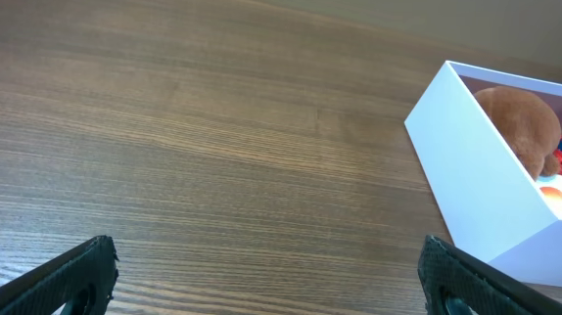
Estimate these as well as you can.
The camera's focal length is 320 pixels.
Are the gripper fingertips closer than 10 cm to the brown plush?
No.
